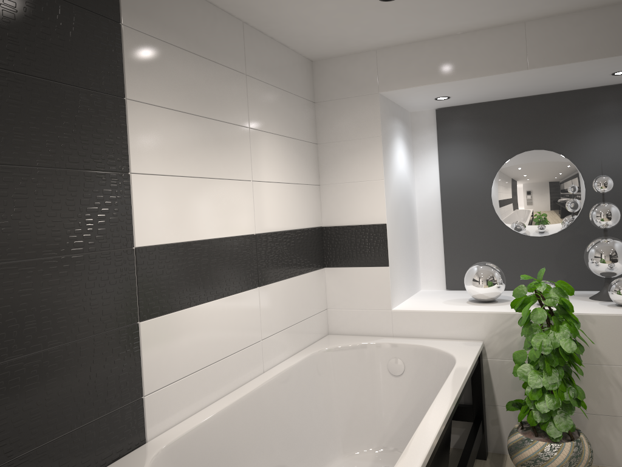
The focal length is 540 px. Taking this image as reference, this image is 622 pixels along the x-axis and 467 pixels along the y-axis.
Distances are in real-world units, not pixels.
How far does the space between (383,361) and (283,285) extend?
0.81 metres

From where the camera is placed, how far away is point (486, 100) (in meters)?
3.94

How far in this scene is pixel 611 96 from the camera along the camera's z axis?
3.64m

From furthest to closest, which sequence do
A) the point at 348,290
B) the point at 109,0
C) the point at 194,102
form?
the point at 348,290 > the point at 194,102 > the point at 109,0

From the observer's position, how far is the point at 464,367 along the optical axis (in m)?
2.71

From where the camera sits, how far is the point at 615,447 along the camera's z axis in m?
2.96

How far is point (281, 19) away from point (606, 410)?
9.09 ft

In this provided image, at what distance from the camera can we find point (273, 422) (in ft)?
8.78

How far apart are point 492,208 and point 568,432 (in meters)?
1.68

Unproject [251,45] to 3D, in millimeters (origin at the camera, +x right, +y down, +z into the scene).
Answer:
(-319, -915, 2904)

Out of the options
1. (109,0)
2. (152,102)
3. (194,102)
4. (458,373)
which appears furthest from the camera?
(458,373)

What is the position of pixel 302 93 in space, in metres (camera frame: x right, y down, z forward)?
(-0.06, -0.78, 3.47)

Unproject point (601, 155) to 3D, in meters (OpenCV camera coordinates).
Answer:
(1.98, -0.41, 3.67)

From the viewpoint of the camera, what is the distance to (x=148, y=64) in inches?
84.4

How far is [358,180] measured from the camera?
354 centimetres

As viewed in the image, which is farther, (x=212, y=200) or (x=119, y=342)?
(x=212, y=200)

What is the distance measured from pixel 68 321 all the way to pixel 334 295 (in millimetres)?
2126

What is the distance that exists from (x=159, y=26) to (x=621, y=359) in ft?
9.47

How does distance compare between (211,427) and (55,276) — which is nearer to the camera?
(55,276)

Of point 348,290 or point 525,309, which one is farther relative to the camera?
point 348,290

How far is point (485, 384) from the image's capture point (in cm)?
324

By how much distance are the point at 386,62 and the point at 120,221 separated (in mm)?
2135

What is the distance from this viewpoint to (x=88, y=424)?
1779 millimetres
